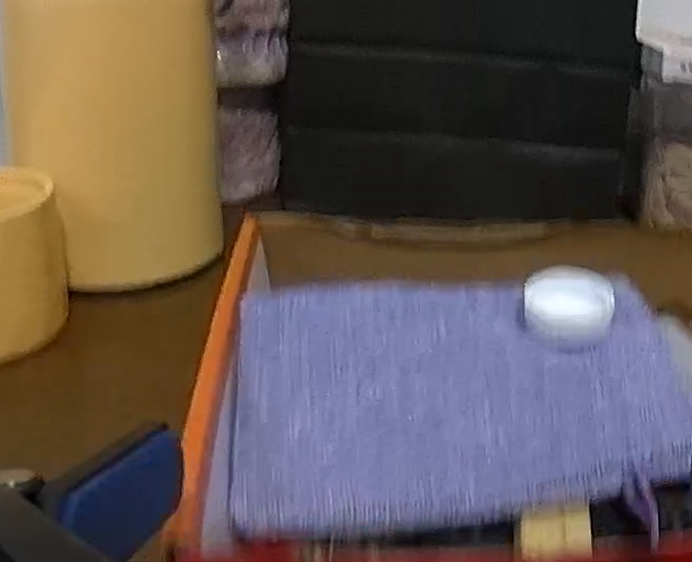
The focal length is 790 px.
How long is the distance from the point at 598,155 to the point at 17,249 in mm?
402

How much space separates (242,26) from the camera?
55.0cm

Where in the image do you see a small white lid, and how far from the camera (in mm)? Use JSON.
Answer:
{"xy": [570, 309], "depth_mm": 245}

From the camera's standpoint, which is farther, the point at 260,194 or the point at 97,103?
the point at 260,194

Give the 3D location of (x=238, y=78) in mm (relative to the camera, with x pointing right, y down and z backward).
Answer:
(-81, -149, -562)

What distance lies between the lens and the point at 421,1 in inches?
21.11

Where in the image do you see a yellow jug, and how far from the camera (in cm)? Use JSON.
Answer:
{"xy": [113, 78], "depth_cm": 41.7}

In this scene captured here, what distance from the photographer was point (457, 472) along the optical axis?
0.712 feet

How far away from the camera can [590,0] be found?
1.676 feet

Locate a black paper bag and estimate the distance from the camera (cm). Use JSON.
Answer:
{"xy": [470, 4], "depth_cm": 53.1}

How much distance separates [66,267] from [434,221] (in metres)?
0.28

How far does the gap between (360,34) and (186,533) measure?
450mm

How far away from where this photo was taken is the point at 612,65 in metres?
0.52

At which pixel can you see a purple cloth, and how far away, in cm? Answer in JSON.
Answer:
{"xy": [449, 403], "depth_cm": 23.3}

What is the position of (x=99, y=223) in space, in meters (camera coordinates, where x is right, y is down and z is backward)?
(-0.144, -0.032, -0.439)

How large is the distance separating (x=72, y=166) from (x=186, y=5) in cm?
11.3

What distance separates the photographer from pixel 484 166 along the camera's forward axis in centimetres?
56.7

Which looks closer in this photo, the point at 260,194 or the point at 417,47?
the point at 417,47

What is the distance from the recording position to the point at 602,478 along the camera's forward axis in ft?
0.71

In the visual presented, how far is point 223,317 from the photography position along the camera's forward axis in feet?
0.89

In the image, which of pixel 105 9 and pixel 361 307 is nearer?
pixel 361 307
